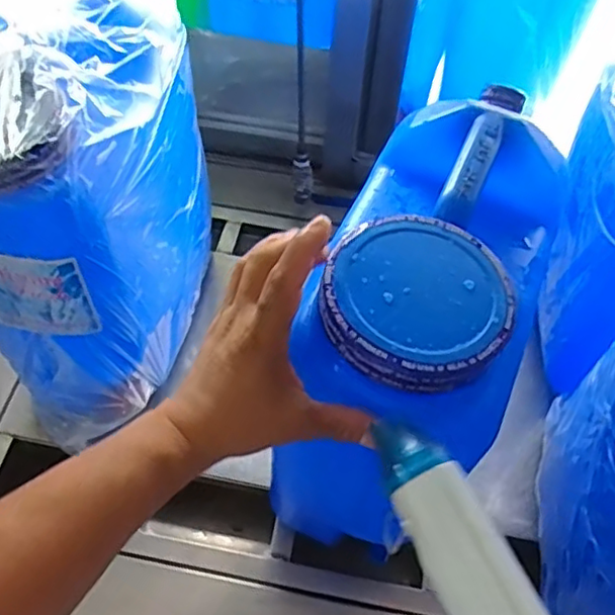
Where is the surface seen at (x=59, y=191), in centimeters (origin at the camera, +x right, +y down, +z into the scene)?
(-18.4, -8.6, 47.0)

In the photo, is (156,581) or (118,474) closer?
(118,474)

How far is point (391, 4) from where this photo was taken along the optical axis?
77.4 centimetres

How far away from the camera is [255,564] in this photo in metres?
0.694

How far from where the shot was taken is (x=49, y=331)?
1.922 feet

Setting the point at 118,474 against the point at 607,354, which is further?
the point at 607,354

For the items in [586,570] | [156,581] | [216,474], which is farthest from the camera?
[156,581]

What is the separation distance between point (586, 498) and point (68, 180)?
1.692 feet

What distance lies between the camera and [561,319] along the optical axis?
755 millimetres

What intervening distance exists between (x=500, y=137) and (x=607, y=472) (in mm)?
300

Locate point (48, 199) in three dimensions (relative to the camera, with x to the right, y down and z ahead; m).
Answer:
(-0.191, -0.079, 0.468)

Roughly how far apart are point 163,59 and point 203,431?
13.70 inches

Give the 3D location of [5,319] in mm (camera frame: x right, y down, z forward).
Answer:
(-273, 11, 574)

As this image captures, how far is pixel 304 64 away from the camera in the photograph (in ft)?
2.700

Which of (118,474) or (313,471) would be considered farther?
(313,471)

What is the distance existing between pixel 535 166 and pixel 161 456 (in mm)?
361

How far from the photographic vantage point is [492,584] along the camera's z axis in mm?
309

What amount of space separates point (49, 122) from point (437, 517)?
377 millimetres

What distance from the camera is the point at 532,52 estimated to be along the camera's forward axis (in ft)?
2.853

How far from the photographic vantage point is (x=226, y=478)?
2.461 feet

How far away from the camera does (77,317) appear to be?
1.864ft

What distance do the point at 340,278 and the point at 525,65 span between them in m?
0.660

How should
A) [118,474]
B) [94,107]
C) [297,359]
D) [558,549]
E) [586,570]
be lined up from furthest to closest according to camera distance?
[558,549] → [586,570] → [94,107] → [297,359] → [118,474]
